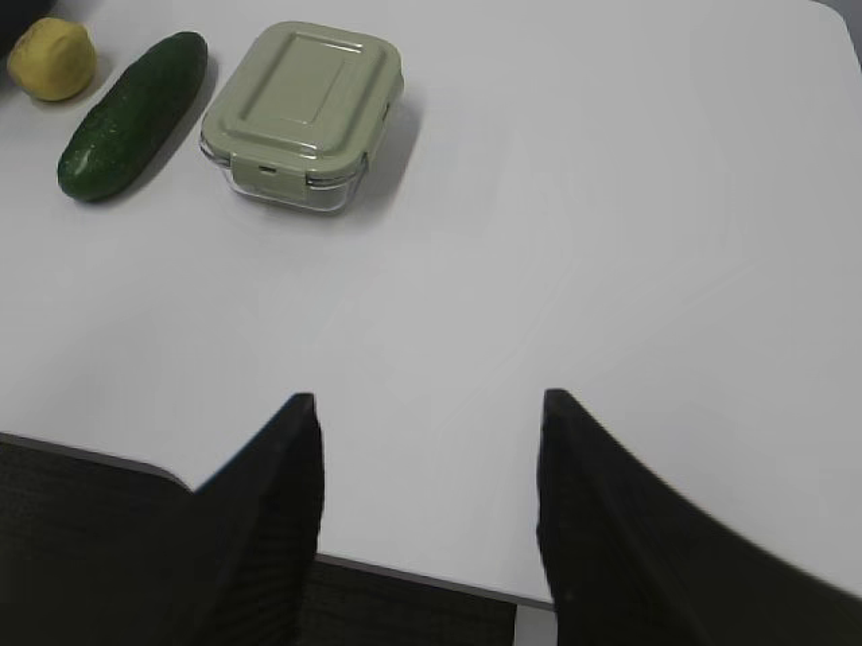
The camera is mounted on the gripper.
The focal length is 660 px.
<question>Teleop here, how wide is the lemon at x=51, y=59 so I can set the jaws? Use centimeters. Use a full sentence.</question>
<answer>The physical width of the lemon at x=51, y=59 comes out to 6.0 centimeters.</answer>
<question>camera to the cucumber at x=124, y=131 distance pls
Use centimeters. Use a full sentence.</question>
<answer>The cucumber at x=124, y=131 lies at roughly 42.0 centimeters from the camera.</answer>
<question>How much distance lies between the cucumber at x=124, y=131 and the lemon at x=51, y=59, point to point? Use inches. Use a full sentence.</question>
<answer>The segment joining the cucumber at x=124, y=131 and the lemon at x=51, y=59 has a length of 3.6 inches.</answer>
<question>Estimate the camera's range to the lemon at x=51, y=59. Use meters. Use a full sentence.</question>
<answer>In this image, the depth of the lemon at x=51, y=59 is roughly 0.451 meters.</answer>
